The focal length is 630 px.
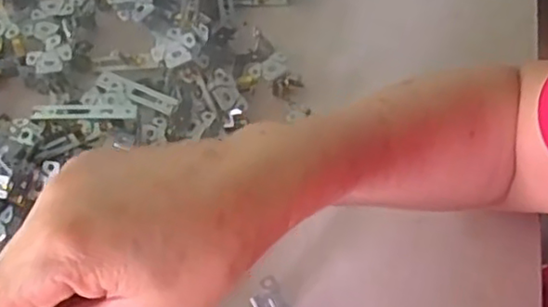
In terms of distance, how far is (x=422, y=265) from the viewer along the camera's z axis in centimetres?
44.3

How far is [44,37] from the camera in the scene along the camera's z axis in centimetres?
52.0

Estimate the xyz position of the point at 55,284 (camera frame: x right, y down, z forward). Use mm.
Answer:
(-79, 47, 245)

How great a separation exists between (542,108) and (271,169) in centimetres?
18.0

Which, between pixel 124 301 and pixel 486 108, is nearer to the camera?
pixel 124 301

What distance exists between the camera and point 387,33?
541 millimetres

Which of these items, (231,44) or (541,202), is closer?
(541,202)

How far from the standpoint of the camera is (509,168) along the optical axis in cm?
39.1

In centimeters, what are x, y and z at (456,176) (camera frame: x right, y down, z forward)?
(10.9, 1.4, 36.7)

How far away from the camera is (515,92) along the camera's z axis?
0.381 meters

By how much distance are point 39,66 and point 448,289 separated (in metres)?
0.345

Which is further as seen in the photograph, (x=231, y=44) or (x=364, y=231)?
(x=231, y=44)

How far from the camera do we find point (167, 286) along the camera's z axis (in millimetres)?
250

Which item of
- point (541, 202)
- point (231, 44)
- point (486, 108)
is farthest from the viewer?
point (231, 44)

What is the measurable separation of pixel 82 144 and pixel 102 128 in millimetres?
25

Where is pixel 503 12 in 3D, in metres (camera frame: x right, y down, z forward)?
(0.211, -0.129, 0.550)

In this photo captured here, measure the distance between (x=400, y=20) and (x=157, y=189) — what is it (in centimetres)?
35.8

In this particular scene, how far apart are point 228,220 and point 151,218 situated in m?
0.030

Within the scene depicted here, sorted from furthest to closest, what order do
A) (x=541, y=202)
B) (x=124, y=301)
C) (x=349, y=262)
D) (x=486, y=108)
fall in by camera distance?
(x=349, y=262) > (x=541, y=202) > (x=486, y=108) > (x=124, y=301)

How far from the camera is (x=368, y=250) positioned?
1.472 ft

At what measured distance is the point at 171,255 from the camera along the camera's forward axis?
0.249 meters

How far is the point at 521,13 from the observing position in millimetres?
547

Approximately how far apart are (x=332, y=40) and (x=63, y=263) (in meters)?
0.347
